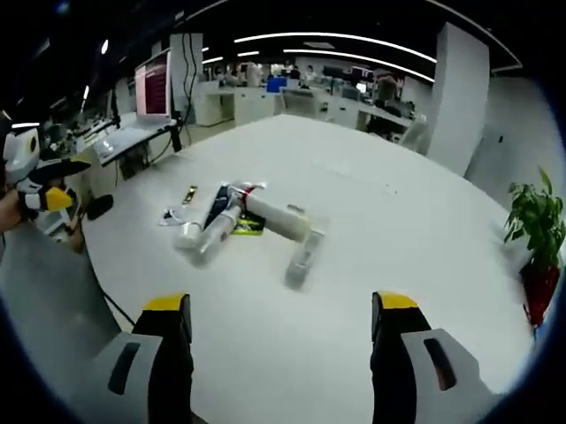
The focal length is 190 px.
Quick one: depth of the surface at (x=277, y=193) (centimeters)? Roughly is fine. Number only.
41

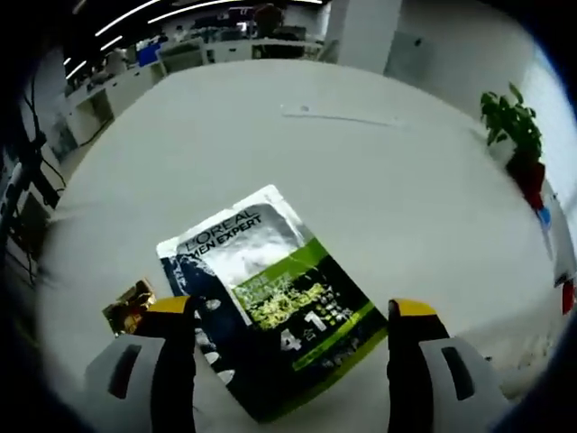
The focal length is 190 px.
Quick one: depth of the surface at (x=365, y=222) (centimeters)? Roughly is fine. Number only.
17

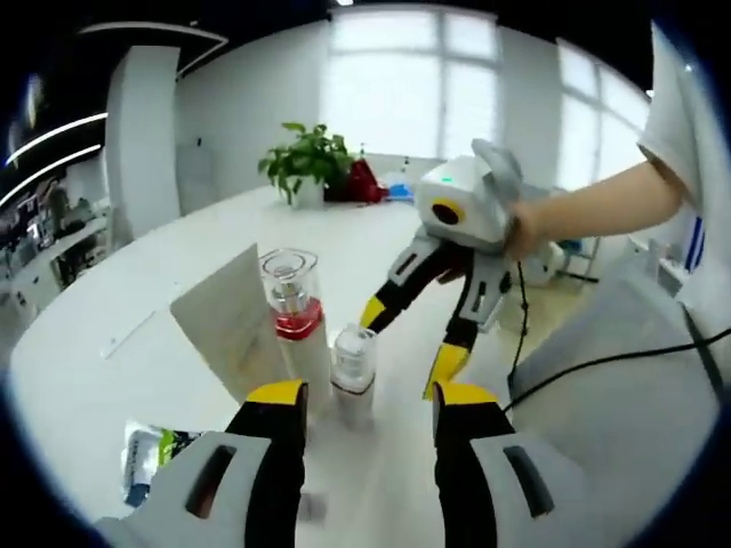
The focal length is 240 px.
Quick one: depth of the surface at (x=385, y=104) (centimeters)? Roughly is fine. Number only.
190

